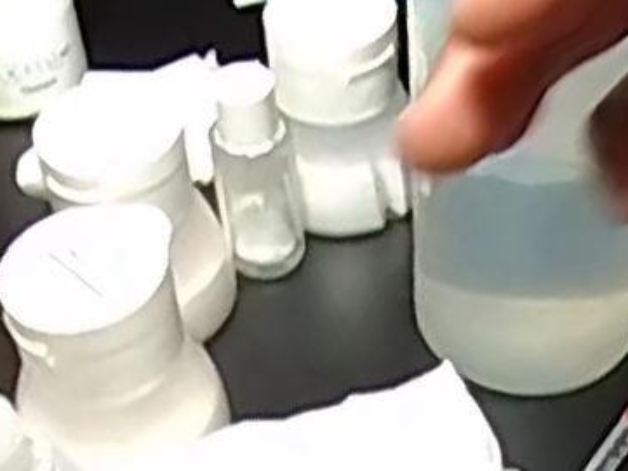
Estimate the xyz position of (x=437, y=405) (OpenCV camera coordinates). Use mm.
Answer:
(28, 39, 292)

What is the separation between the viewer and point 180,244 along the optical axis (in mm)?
349

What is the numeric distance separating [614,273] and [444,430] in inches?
2.41

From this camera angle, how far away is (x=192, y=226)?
1.140 ft

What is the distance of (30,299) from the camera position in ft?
0.890

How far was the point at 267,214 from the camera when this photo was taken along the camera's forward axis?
13.90 inches

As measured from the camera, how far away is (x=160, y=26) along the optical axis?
0.771 meters

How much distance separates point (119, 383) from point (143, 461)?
22 mm

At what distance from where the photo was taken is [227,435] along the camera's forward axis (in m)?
0.291

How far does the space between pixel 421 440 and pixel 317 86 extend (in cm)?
10.5

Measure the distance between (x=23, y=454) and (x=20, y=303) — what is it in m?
0.035

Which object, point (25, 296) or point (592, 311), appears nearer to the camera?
point (25, 296)

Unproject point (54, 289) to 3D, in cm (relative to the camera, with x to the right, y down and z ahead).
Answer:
(-5.5, 1.1, 27.3)

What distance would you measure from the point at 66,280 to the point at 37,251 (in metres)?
0.011

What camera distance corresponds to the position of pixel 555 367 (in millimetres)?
319

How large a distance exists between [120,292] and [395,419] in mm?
69

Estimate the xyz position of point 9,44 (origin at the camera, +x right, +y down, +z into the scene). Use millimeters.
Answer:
(-96, -60, 402)

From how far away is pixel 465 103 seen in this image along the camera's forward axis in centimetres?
18.7

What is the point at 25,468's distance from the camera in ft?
0.819
